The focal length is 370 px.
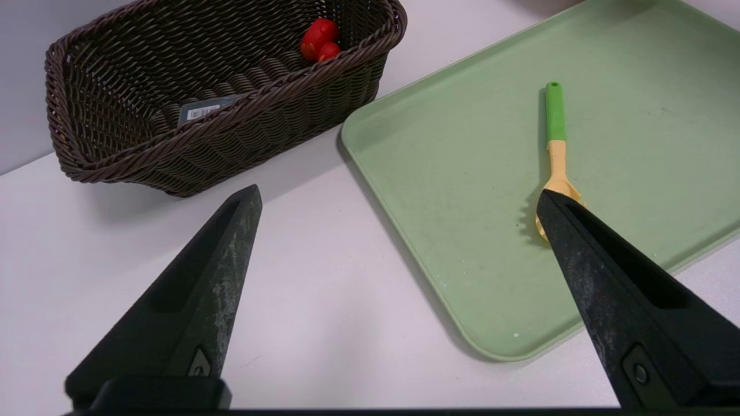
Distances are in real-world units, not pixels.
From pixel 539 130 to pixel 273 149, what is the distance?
253mm

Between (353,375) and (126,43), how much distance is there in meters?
0.383

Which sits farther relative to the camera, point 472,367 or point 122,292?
point 122,292

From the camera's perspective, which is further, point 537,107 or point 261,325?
point 537,107

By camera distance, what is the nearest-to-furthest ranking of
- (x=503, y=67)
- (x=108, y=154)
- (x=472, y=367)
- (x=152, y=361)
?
1. (x=152, y=361)
2. (x=472, y=367)
3. (x=108, y=154)
4. (x=503, y=67)

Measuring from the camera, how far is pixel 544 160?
1.072 ft

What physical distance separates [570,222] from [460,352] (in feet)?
0.620

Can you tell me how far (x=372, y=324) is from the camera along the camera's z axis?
11.12 inches

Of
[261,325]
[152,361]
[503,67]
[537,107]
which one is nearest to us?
[152,361]

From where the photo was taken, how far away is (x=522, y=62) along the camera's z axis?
1.275 ft

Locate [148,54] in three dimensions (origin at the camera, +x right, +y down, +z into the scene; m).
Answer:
(-0.230, -0.162, 0.384)

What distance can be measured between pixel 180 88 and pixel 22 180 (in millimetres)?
208

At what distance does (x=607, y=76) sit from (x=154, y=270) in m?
0.469

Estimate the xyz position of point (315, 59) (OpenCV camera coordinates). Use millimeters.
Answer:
(-57, -162, 399)

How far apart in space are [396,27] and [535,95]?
0.160 metres

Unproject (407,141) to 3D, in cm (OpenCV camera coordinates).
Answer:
(3.7, -6.7, 36.0)

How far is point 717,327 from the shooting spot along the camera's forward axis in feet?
0.223

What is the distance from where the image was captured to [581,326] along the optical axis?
25.5 cm

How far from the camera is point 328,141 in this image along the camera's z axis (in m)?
0.378

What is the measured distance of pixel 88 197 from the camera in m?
0.391

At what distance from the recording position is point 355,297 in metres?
0.295

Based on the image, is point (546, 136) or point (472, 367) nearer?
point (472, 367)

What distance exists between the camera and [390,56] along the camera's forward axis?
428 mm
